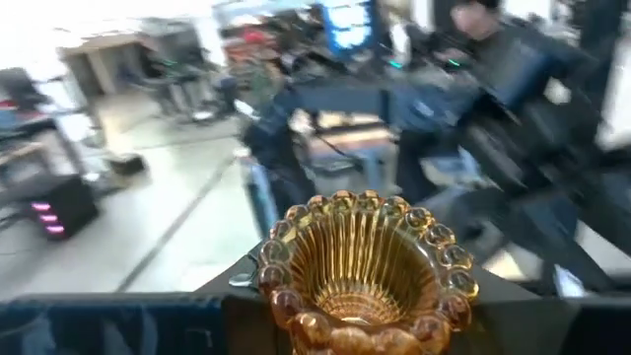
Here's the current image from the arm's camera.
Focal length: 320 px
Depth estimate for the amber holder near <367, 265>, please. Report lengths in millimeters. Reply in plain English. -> The camera is separated from the amber holder near <367, 265> by 86 mm.
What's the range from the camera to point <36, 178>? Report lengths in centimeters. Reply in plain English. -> The camera is separated from point <36, 178> by 297.7 cm.
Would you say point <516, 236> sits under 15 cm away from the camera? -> No.
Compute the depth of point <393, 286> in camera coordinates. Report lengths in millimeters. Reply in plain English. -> Point <393, 286> sits 84 mm from the camera.
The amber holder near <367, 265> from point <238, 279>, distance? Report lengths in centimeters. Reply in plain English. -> The distance separating the amber holder near <367, 265> and point <238, 279> is roughly 3.6 cm.
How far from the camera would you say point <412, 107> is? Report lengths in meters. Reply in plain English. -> From where the picture was taken, point <412, 107> is about 0.343 m away.
